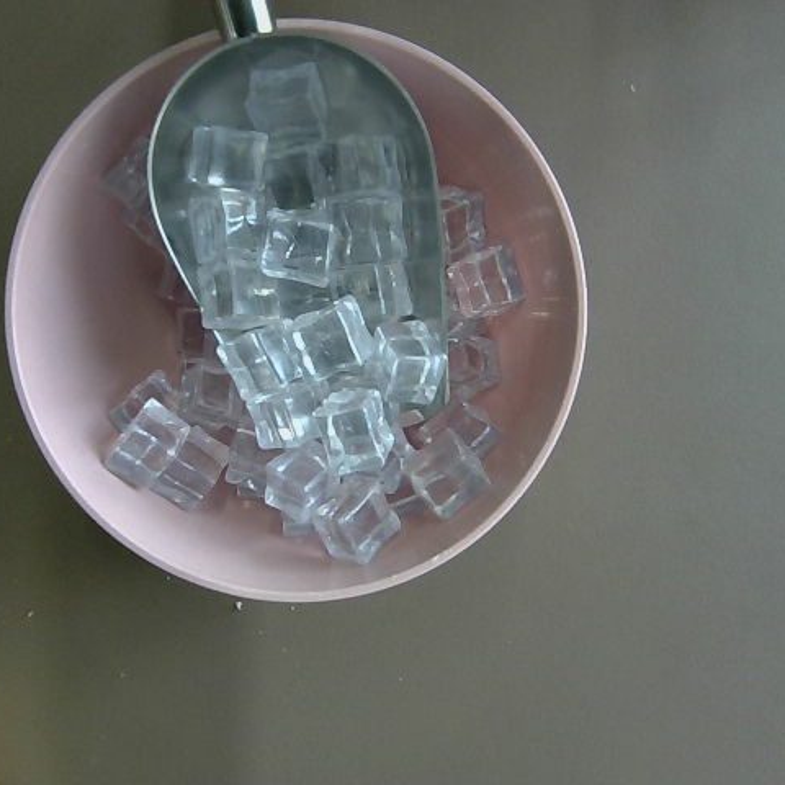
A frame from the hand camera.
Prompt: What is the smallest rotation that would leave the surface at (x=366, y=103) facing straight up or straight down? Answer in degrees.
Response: approximately 63°

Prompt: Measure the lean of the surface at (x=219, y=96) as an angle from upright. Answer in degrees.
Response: approximately 38°

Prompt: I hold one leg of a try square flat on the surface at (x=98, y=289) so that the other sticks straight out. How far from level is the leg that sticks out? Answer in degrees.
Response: approximately 20°

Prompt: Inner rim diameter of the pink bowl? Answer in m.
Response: approximately 0.193 metres

